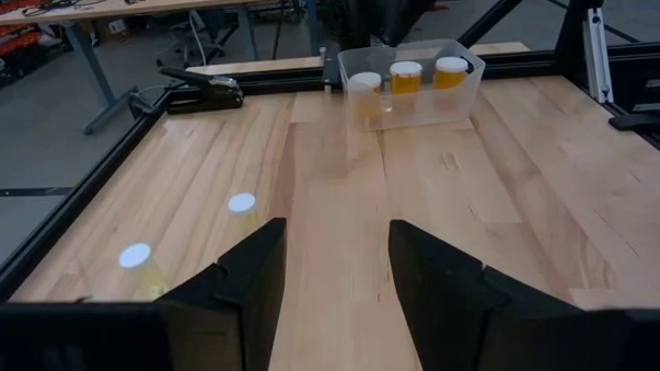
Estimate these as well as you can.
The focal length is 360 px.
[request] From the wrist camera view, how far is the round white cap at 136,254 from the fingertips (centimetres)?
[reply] 25.0 cm.
